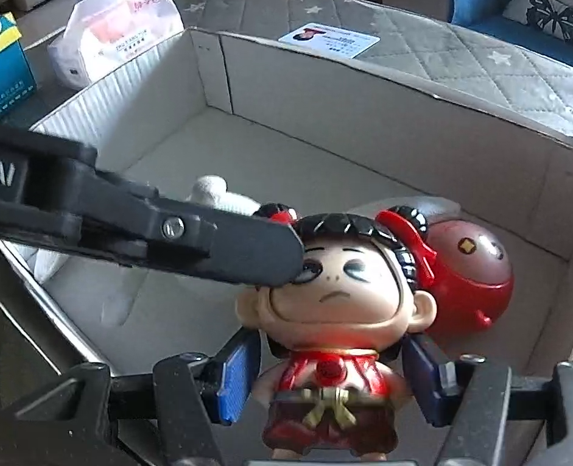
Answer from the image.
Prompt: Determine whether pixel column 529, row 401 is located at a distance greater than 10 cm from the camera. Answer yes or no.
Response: No

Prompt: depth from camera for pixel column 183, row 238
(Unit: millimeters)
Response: The depth is 110 mm.

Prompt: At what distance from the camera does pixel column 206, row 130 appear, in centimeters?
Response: It's 31 cm away.

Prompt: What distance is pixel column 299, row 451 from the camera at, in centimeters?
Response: The camera is 11 cm from pixel column 299, row 451.

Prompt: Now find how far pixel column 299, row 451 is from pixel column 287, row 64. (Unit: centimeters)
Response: Looks like 21 cm.

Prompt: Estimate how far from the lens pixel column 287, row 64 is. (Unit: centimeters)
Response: The camera is 25 cm from pixel column 287, row 64.

